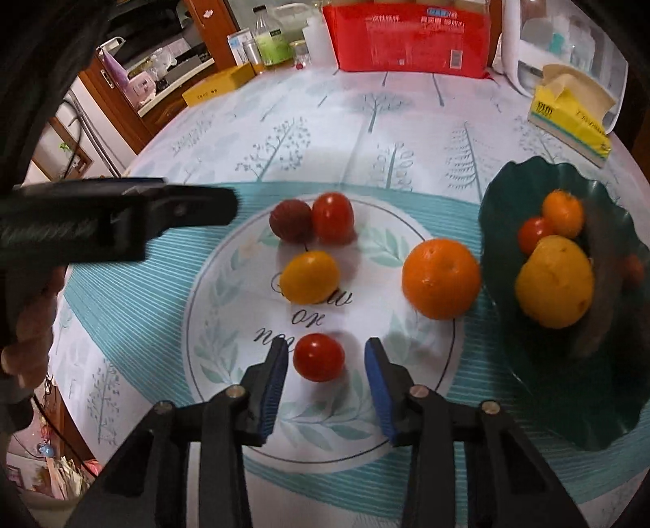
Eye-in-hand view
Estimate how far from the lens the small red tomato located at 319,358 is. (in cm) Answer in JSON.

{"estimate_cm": 12.1}

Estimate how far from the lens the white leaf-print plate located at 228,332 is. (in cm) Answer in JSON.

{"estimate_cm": 16.2}

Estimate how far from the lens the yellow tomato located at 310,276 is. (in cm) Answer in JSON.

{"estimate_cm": 13.8}

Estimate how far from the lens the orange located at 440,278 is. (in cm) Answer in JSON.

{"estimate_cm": 11.3}

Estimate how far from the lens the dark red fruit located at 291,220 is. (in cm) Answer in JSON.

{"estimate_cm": 15.9}

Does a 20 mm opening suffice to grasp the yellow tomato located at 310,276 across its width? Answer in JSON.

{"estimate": false}

